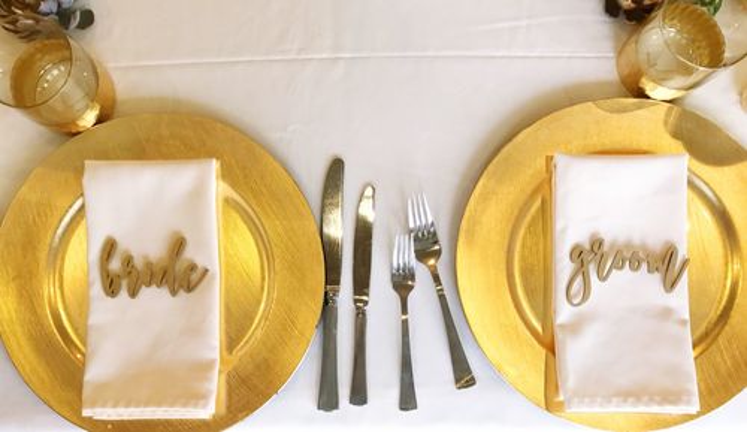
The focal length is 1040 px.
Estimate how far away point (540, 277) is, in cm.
103.2
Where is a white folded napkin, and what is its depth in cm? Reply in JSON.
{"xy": [151, 322], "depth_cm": 100.0}
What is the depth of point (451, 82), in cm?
109.4
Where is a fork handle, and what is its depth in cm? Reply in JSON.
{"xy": [453, 338], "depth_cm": 103.5}
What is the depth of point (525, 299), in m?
1.028
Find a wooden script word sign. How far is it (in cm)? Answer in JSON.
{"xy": [619, 263], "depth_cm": 100.5}
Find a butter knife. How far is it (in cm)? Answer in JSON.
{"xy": [332, 281], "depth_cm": 104.5}
